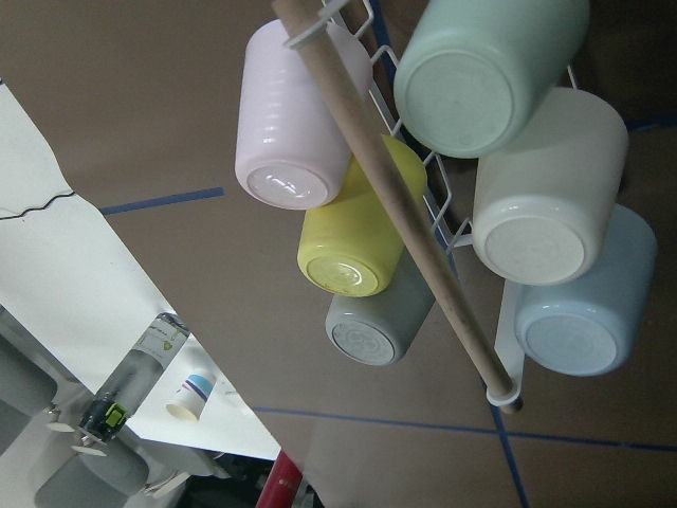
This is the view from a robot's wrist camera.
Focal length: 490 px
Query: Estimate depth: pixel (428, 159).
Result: 0.389 meters
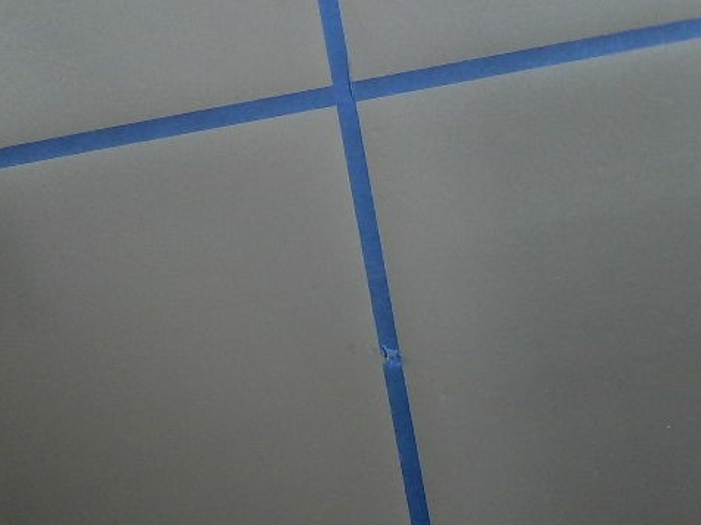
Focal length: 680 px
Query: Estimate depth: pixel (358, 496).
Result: 0.355 meters
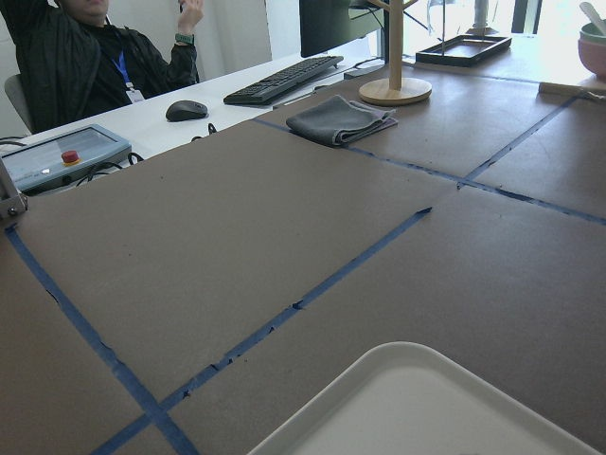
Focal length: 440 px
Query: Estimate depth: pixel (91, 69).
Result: 1.282 meters
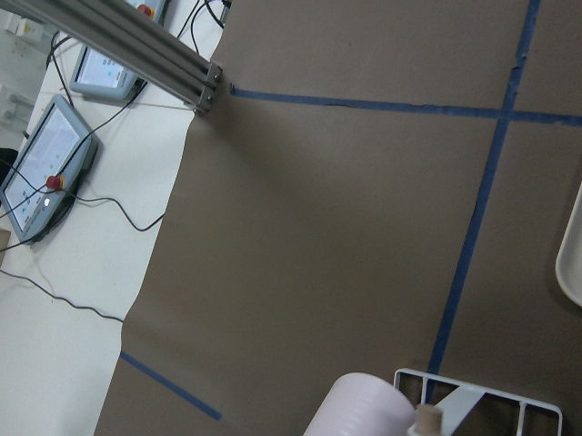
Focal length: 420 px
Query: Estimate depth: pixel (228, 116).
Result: 0.577 meters
